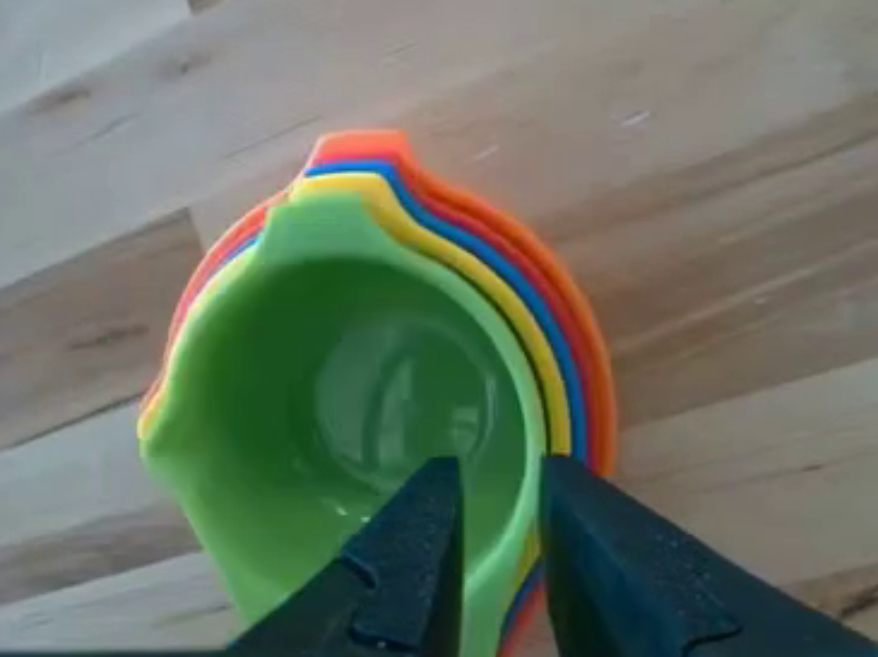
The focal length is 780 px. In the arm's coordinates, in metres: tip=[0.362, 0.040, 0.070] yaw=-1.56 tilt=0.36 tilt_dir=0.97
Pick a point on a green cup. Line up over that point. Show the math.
Green cup: at (352, 371)
Going straight down, the gripper lands at: (577, 380)
Gap right in the image ~ -0.043 m
Gap up in the image ~ 0.005 m
Image right, in the arm's axes = (cos(yaw), sin(yaw)) = (cos(-1.56), sin(-1.56)) = (0.011, -1.000)
Image up, in the arm's axes = (-sin(yaw), cos(yaw)) = (1.000, 0.011)
Move = gap right * image right + gap up * image up = -0.043 * (0.011, -1.000) + 0.005 * (1.000, 0.011) = (0.005, 0.043) m
Target = tip + move = (0.362, 0.040) + (0.005, 0.043) = (0.367, 0.083) m
Distance to move = sqrt(0.005**2 + 0.043**2) = 0.043 m
Lined up to begin with (within 0.02 m)? 0.043 >= 0.02, so no
